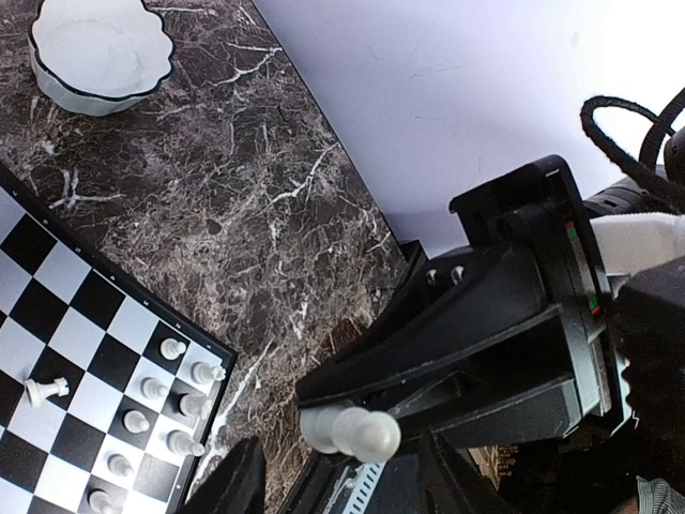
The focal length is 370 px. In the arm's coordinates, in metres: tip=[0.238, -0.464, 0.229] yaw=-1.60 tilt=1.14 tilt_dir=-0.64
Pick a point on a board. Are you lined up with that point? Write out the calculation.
Board: at (79, 321)
Spot straight below the gripper: (325, 452)
Offset right in the picture ~ -0.036 m
Offset up in the picture ~ 0.058 m
Picture right, in the arm's axes = (cos(yaw), sin(yaw)) = (cos(-1.60), sin(-1.60)) = (-0.029, -1.000)
Picture up, in the arm's axes = (-sin(yaw), cos(yaw)) = (1.000, -0.029)
Move = offset right * picture right + offset up * picture up = -0.036 * (-0.029, -1.000) + 0.058 * (1.000, -0.029) = (0.059, 0.034) m
Target = tip + move = (0.238, -0.464) + (0.059, 0.034) = (0.297, -0.430) m
Length of the move = sqrt(0.059**2 + 0.034**2) = 0.068 m
Lined up (within 0.02 m)? 0.068 >= 0.02, so no
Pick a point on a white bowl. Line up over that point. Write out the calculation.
White bowl: at (101, 53)
Spot straight below the gripper: (325, 452)
Offset right in the picture ~ -0.099 m
Offset up in the picture ~ 0.293 m
Picture right, in the arm's axes = (cos(yaw), sin(yaw)) = (cos(-1.60), sin(-1.60)) = (-0.029, -1.000)
Picture up, in the arm's axes = (-sin(yaw), cos(yaw)) = (1.000, -0.029)
Move = offset right * picture right + offset up * picture up = -0.099 * (-0.029, -1.000) + 0.293 * (1.000, -0.029) = (0.296, 0.091) m
Target = tip + move = (0.238, -0.464) + (0.296, 0.091) = (0.534, -0.373) m
Length of the move = sqrt(0.296**2 + 0.091**2) = 0.310 m
Already lined up (within 0.02 m)? 0.310 >= 0.02, so no
